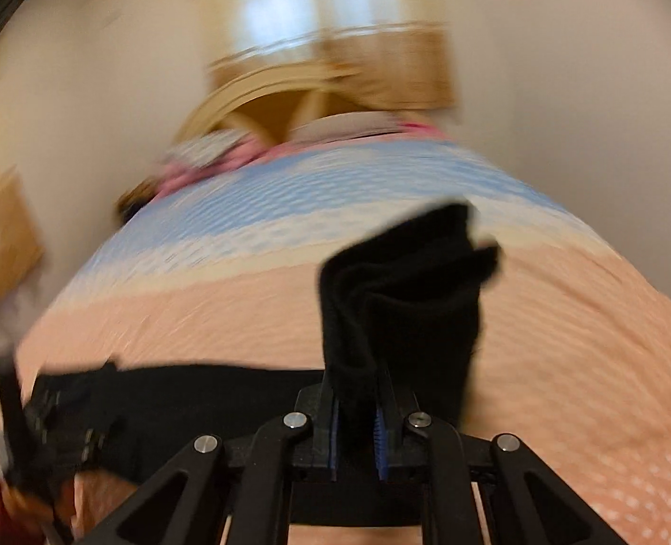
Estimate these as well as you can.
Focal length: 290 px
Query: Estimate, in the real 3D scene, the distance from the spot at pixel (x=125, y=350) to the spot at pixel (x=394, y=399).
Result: 49.6 cm
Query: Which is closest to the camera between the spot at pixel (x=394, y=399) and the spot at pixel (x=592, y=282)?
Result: the spot at pixel (x=394, y=399)
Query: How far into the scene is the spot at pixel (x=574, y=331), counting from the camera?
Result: 23.3 cm
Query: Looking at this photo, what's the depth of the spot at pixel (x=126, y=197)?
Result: 154.0 cm
